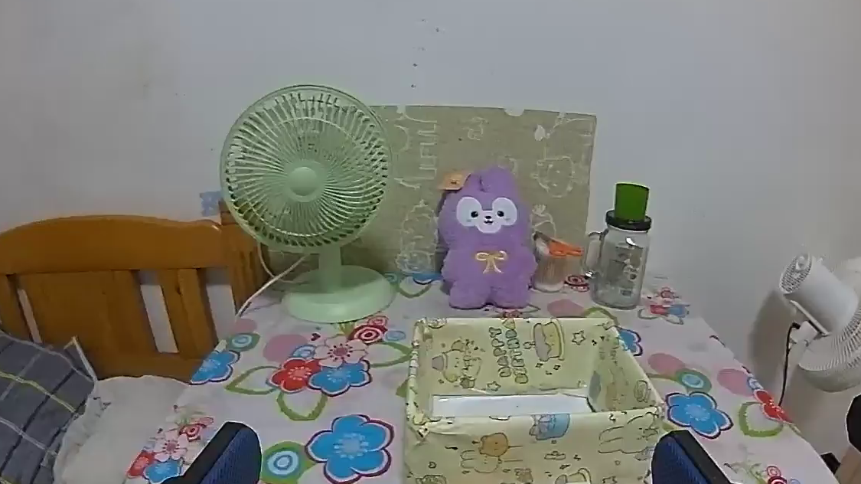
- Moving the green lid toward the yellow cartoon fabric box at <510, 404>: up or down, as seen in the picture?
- Down
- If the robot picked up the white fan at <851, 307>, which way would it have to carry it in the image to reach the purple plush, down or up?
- Up
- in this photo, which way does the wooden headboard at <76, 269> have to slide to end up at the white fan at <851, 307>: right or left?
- Right
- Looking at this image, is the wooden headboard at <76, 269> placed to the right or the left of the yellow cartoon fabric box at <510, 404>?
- Left
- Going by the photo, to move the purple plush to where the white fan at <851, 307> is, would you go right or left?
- Right
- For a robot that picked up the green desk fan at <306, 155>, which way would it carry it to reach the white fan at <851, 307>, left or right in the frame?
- Right
